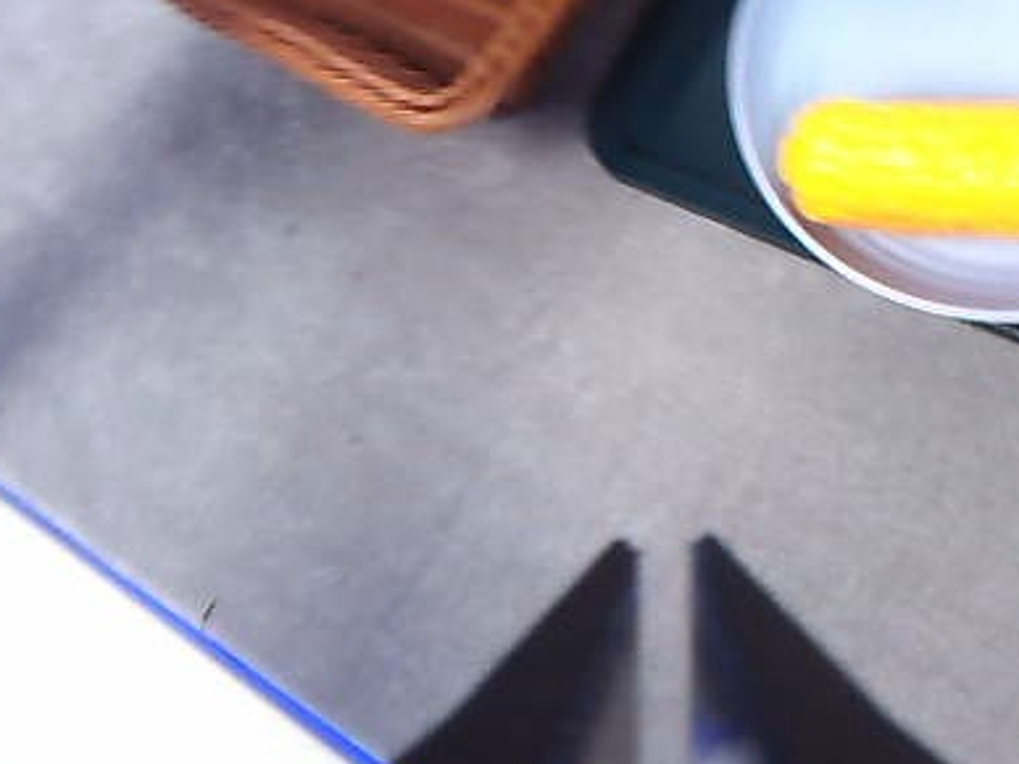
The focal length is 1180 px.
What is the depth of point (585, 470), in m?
0.421
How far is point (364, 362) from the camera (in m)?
0.468
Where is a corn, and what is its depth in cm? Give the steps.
Pixel: (1007, 167)
Endpoints: (1009, 104), (1009, 238)
Size in pixels = 238 - 104 = 134 px
True size: about 4.2 cm
Distance from the camera = focal length * true size / size in pixels = 1180 * 4.2 / 134 = 37.0 cm
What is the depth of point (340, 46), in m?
0.466
